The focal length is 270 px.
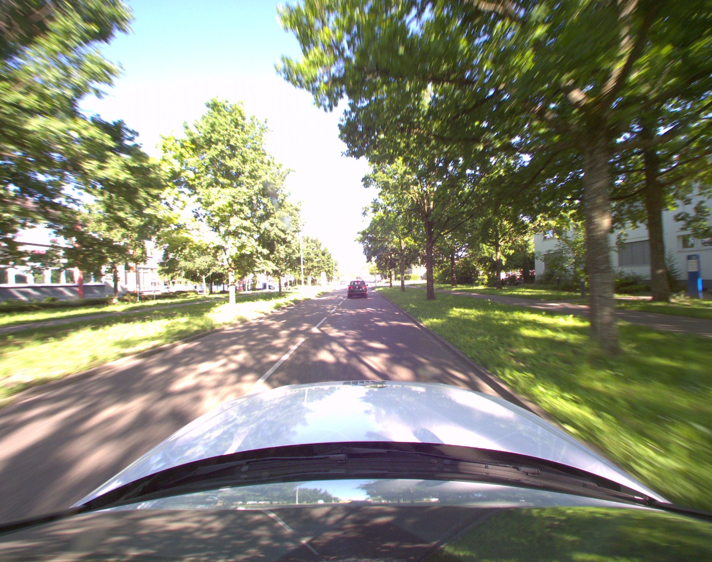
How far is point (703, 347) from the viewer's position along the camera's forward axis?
472cm

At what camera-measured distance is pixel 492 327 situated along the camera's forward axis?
722 cm

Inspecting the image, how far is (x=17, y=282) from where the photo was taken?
20.3 metres

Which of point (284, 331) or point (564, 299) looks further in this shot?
point (564, 299)

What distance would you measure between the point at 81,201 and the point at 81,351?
4.95 m

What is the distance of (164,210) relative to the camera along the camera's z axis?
300 inches

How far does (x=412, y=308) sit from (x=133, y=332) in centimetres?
1061

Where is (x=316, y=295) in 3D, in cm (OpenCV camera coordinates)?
(-508, 177, 3004)

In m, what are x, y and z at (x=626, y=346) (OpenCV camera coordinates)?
(4.98, 1.23, 4.99)

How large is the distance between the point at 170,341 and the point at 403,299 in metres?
12.7

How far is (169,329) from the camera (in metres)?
8.55

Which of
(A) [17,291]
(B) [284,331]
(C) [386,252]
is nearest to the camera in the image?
(B) [284,331]

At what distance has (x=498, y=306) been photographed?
1169 cm

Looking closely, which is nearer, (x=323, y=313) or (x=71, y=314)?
(x=323, y=313)

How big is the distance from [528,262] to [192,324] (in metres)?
32.2

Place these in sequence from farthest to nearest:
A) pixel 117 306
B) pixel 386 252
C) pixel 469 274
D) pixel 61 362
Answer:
pixel 469 274
pixel 386 252
pixel 117 306
pixel 61 362

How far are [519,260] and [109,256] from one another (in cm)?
3623

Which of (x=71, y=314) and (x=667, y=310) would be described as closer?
(x=667, y=310)

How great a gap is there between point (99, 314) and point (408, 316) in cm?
1732

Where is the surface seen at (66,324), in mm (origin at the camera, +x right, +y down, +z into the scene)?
(-12015, 1832, 10884)

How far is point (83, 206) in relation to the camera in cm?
825

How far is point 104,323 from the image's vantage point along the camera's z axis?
11.3m

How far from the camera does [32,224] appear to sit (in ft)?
26.7
